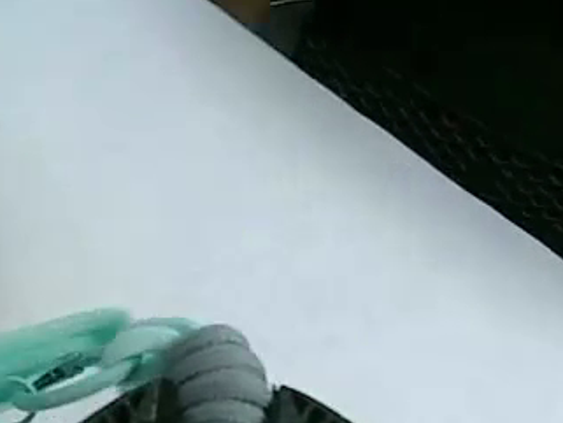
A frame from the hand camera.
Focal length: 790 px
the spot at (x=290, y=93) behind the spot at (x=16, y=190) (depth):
3.3 inches.
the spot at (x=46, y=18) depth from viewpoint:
17.8 inches.
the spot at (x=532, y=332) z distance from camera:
17.2 inches.
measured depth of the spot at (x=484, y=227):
18.3 inches.
